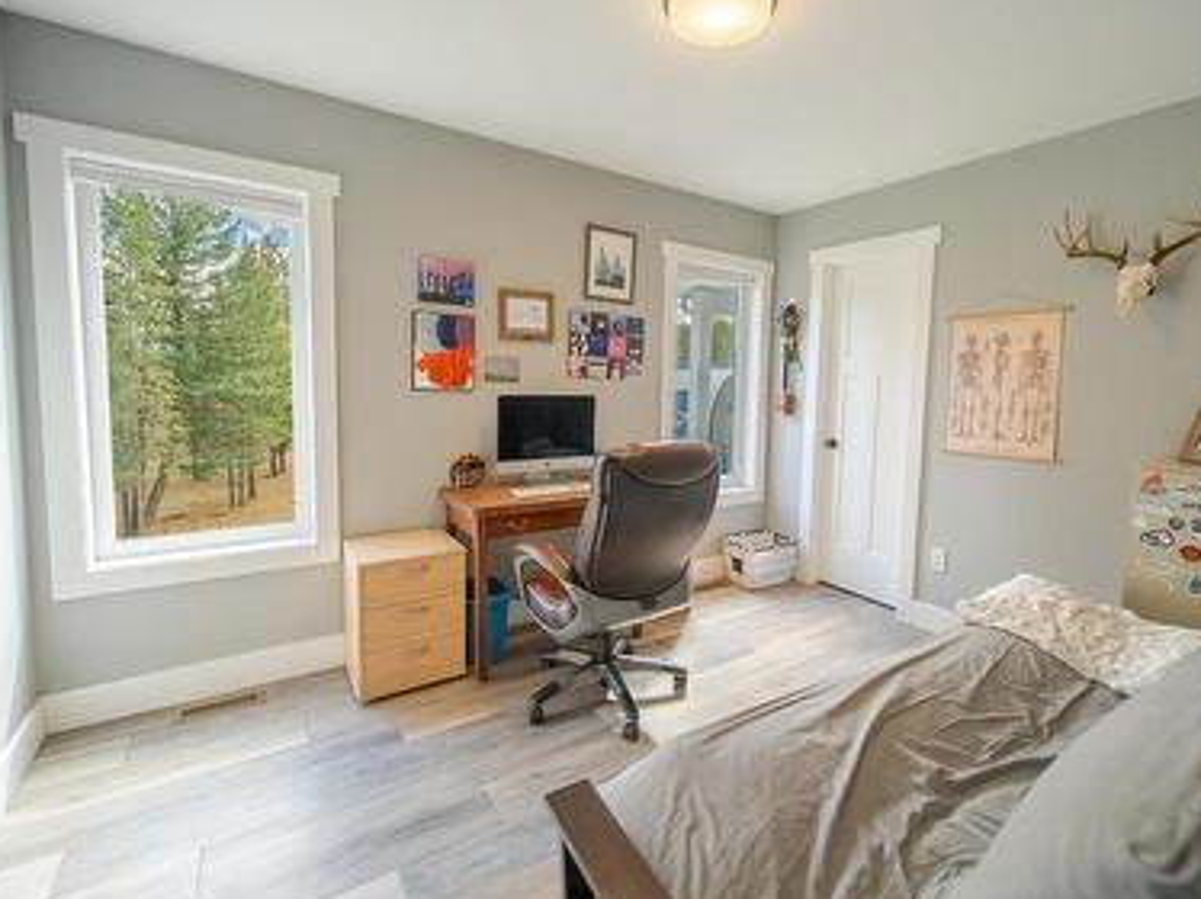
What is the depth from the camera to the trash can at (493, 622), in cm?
269.7
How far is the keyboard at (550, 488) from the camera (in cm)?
278.9
